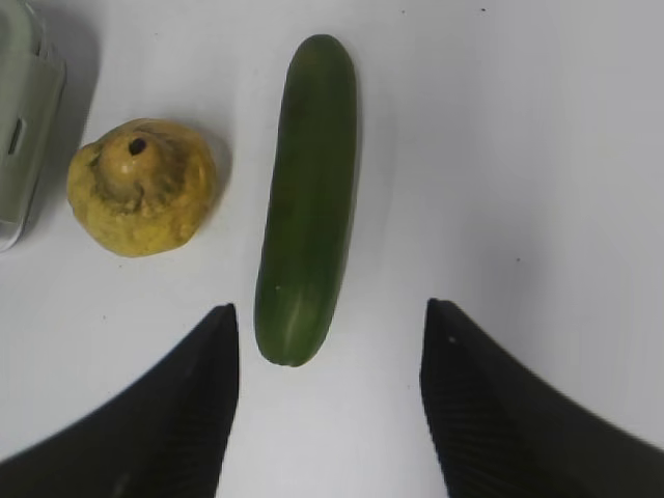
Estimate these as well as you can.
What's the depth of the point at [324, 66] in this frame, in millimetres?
I'd say 265 mm.
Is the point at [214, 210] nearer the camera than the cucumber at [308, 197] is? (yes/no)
No
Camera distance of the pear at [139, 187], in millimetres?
It's roughly 224 mm from the lens.
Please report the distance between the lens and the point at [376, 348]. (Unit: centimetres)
Around 27.9 cm.
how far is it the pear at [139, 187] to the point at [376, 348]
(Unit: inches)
approx 5.8 in
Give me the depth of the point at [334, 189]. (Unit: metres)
It's roughly 0.257 m from the lens.
